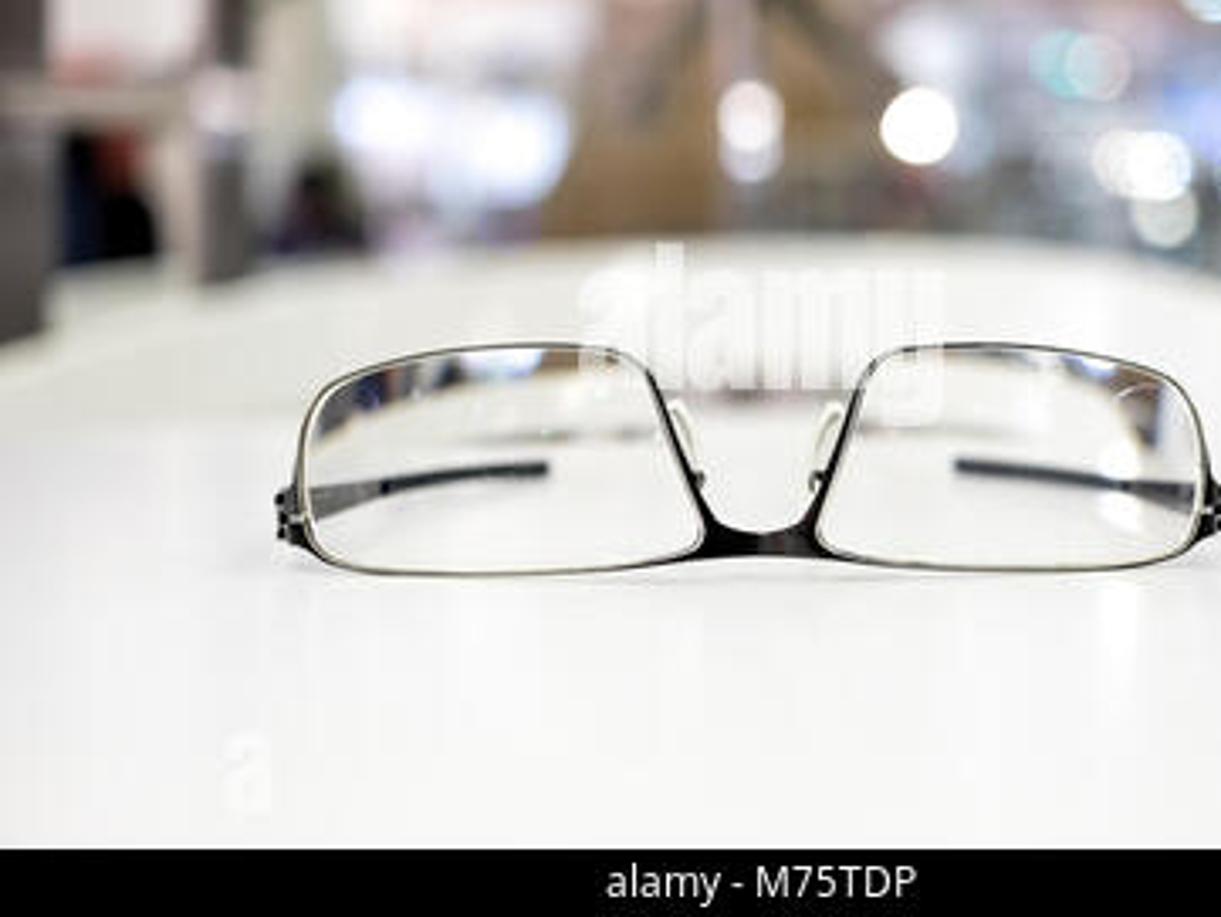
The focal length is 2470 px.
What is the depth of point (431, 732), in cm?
28.3
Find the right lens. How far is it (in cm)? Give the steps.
Position in the image: (495, 465)
Endpoints: (302, 465), (681, 468)
Span in pixels = √((681 − 302)² + (468 − 465)²) = 379 px
Physical span ≈ 5.9 cm
Depth = focal length × physical span / span in pixels = 2470 × 5.9 / 379 = 38.5 cm
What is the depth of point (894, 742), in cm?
28.1
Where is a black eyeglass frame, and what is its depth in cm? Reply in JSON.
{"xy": [695, 478], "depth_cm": 35.6}
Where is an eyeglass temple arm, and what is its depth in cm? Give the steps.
Position in the image: (397, 485)
Endpoints: (279, 505), (546, 461)
Span in pixels = √((546 − 279)² + (505 − 461)²) = 271 px
Physical span ≈ 4.0 cm
Depth = focal length × physical span / span in pixels = 2470 × 4.0 / 271 = 36.5 cm
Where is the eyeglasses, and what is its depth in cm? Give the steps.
Position in the image: (644, 472)
Endpoints: (299, 472), (1205, 465)
Span in pixels = √((1205 − 299)² + (472 − 465)²) = 906 px
Physical span ≈ 14.2 cm
Depth = focal length × physical span / span in pixels = 2470 × 14.2 / 906 = 38.7 cm
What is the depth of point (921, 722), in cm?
28.7
